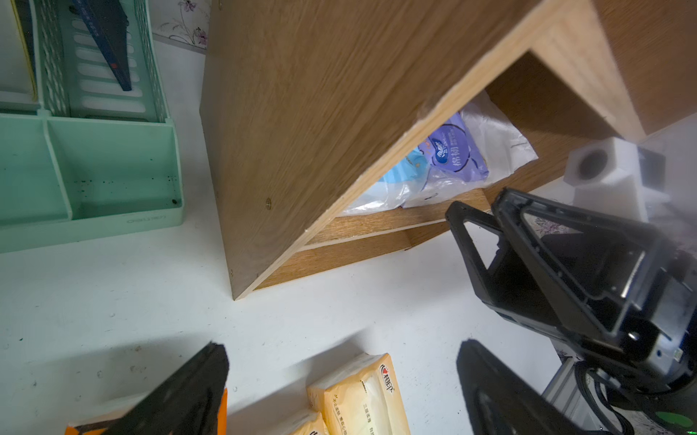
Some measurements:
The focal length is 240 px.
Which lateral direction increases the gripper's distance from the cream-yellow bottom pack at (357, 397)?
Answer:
left
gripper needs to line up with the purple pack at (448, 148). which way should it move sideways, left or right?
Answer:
right
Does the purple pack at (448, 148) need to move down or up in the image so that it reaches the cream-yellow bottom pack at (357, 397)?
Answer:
down
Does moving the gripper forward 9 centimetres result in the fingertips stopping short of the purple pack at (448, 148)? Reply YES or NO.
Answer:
YES
